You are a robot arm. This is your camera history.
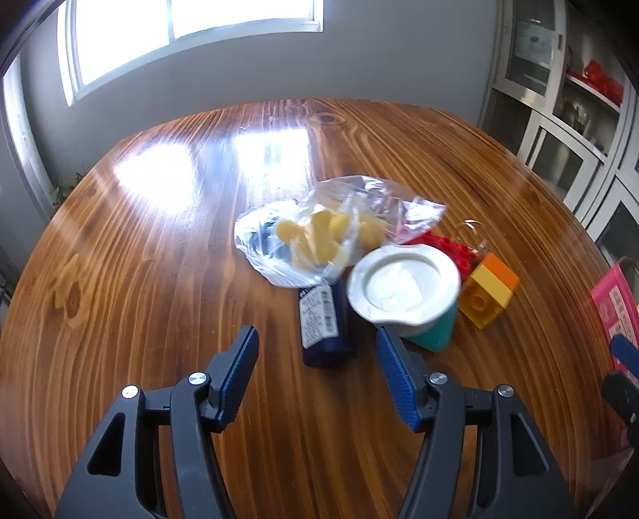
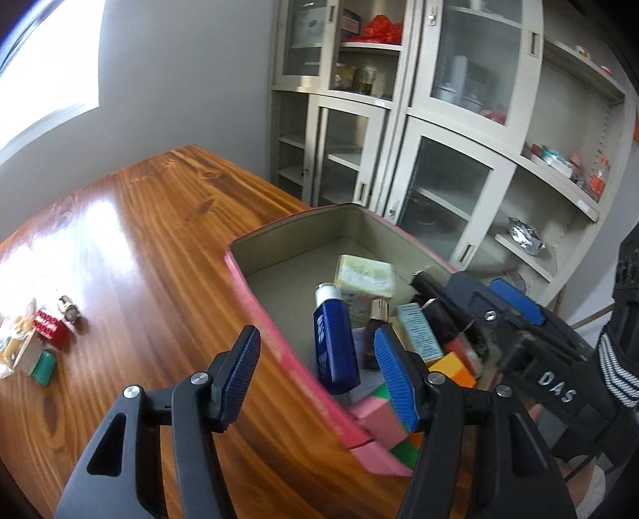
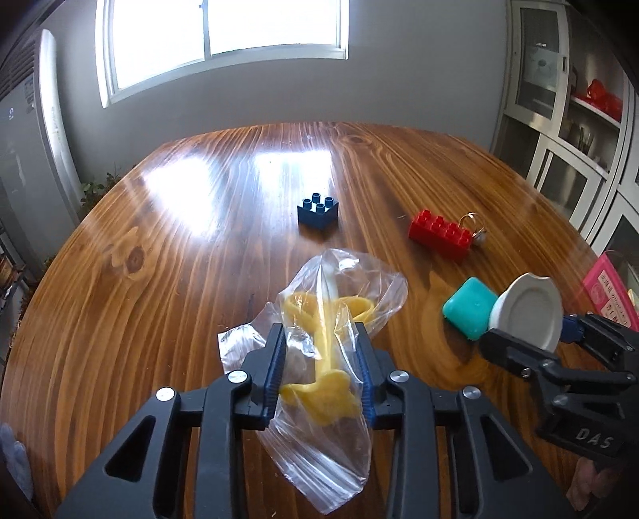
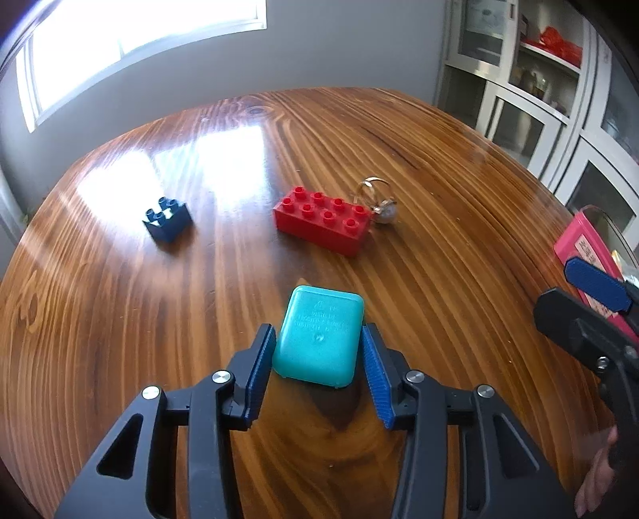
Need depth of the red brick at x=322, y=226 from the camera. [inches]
The distance between the lens and the red brick at x=322, y=226 is 6.2 inches.
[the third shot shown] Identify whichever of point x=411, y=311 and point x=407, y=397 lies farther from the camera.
Ranking point x=411, y=311 and point x=407, y=397 by depth, the farther comes out as point x=411, y=311.
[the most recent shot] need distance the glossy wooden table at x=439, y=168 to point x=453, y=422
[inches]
The distance separating the glossy wooden table at x=439, y=168 and point x=453, y=422 is roughly 11.0 inches.
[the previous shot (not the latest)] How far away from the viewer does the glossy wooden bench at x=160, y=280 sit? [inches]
The distance between the lens and the glossy wooden bench at x=160, y=280 is 7.8 inches.
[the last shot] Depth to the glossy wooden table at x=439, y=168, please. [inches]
Along the camera's viewing axis, the glossy wooden table at x=439, y=168 is 9.9 inches out.
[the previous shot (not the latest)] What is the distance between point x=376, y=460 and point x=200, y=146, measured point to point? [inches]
Point x=200, y=146 lies at a distance from point x=376, y=460 of about 25.0 inches.
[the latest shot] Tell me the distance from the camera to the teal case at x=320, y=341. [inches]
The teal case at x=320, y=341 has a depth from the camera of 4.2 inches.
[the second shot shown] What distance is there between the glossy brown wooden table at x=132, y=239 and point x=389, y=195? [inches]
The distance from the glossy brown wooden table at x=132, y=239 to point x=389, y=195 is 37.8 inches.
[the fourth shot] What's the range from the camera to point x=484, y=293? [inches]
Relative to the camera, point x=484, y=293 sits at a depth of 5.7 inches.
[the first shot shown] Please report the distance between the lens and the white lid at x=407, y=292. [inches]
Along the camera's viewing axis, the white lid at x=407, y=292 is 5.0 inches out.
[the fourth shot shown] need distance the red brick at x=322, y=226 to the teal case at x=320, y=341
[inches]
The real-world distance between the red brick at x=322, y=226 and the teal case at x=320, y=341 is approximately 3.1 inches.
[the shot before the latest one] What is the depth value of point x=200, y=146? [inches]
The depth of point x=200, y=146 is 19.3 inches.
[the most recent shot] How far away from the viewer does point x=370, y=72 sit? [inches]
The picture puts point x=370, y=72 at a depth of 36.4 inches.
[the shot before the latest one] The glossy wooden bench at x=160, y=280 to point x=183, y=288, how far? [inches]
distance from the glossy wooden bench at x=160, y=280 to point x=183, y=288 is roughly 1.3 inches
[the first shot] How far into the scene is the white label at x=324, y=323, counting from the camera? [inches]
Seen from the camera, the white label at x=324, y=323 lies at a depth of 4.7 inches.
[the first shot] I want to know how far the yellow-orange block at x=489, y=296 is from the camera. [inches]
The camera is separated from the yellow-orange block at x=489, y=296 by 4.9 inches.
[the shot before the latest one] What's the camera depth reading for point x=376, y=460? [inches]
The camera is separated from point x=376, y=460 by 4.1 inches.
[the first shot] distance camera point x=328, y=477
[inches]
The z-distance from the camera to point x=328, y=477 is 3.6 inches.
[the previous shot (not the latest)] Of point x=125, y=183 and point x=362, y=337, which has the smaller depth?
For point x=125, y=183 versus point x=362, y=337, closer to the camera is point x=362, y=337.
